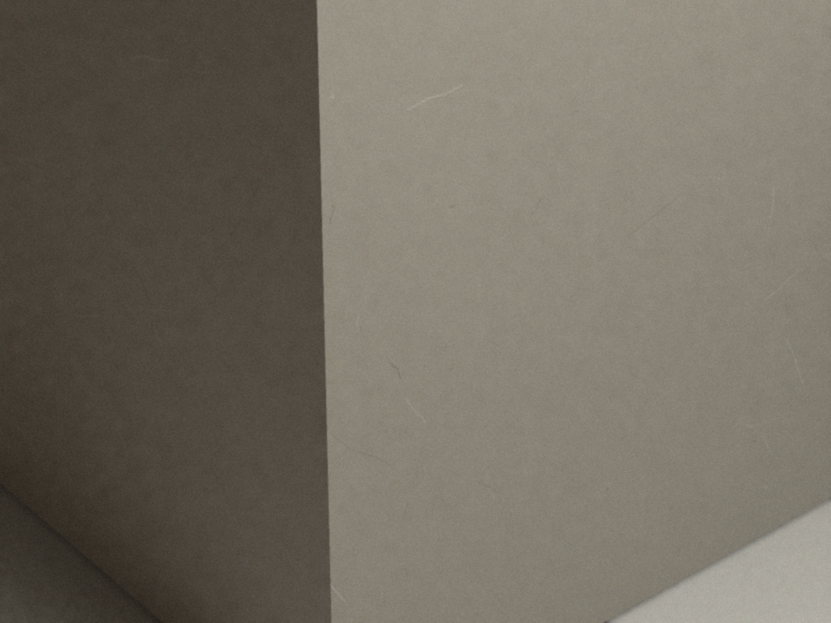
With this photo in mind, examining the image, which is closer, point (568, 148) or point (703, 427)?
point (568, 148)

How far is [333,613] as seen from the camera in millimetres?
291

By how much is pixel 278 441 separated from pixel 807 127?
0.137 metres

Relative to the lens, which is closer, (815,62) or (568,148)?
(568,148)

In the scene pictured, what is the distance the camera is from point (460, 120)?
0.271 m

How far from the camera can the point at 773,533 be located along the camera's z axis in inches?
15.15

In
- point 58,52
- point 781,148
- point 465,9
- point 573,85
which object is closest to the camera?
point 465,9

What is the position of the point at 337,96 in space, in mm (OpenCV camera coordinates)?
(-12, -34, 252)

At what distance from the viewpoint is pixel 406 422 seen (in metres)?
0.287

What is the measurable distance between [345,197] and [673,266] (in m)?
0.092

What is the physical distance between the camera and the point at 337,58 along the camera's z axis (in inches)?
9.81

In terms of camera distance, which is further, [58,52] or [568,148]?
[58,52]

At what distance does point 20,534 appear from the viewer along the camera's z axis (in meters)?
0.383

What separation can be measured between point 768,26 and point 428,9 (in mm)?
93

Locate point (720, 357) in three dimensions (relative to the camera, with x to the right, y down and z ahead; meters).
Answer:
(0.067, 0.010, 0.346)

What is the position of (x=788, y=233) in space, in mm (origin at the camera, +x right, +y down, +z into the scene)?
(82, -17, 348)

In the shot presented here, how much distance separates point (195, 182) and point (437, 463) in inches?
2.72

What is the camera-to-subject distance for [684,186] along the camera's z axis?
31.8 centimetres

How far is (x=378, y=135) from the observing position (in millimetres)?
260

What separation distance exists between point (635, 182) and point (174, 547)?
0.405 feet

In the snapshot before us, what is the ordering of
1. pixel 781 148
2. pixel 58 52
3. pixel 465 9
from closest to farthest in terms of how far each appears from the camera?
pixel 465 9
pixel 58 52
pixel 781 148

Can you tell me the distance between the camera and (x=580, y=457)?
325 millimetres

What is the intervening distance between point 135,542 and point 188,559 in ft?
0.078
